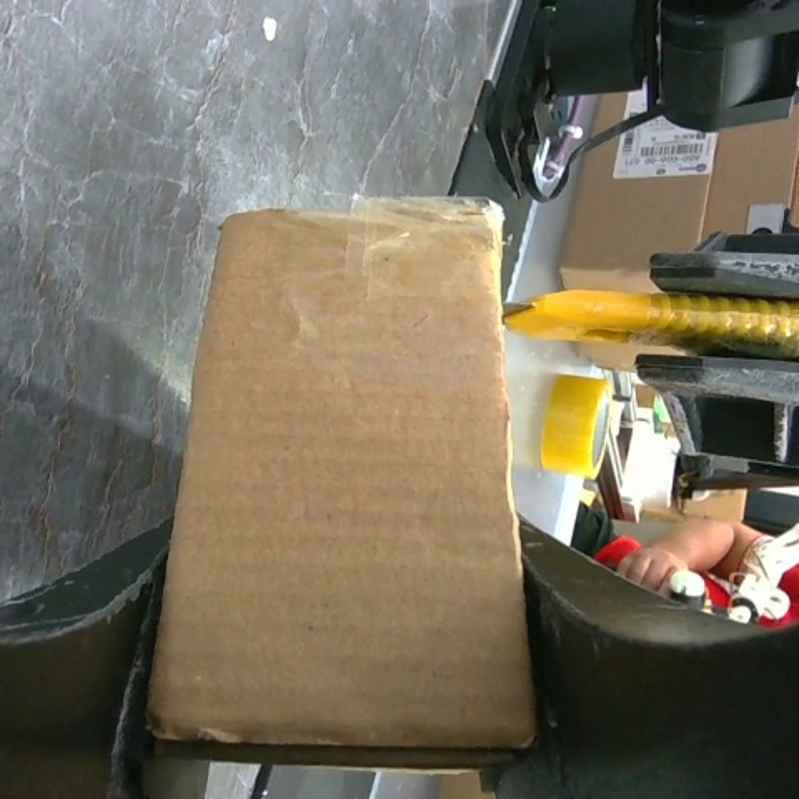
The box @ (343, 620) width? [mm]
To grasp the box @ (343, 620), the gripper must open about 49 mm.
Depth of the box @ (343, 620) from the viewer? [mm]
Measured from the camera, the box @ (343, 620) is 89 mm away.
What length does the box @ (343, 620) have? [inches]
The span of the box @ (343, 620) along its longest direction is 3.5 in.
